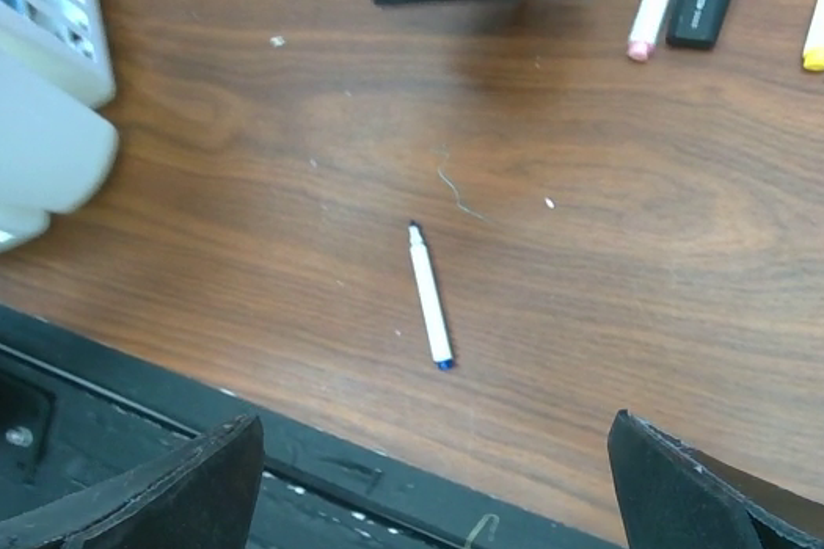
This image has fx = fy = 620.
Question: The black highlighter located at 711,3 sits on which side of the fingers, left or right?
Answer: Right

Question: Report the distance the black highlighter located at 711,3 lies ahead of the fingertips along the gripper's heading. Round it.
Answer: 24 centimetres

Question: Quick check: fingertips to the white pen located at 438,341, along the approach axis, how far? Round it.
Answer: 14 centimetres

